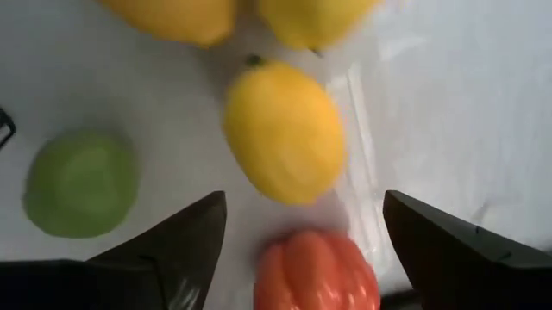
Query: With a barrier placed midway between the green lime and the yellow lemon, which side of it in the image, left or right, would the arm reach to grab the green lime?
Result: left
Query: If a wiper moved leftward across the whole photo, which would it pass later, the yellow lemon or the green lime?
Result: the green lime
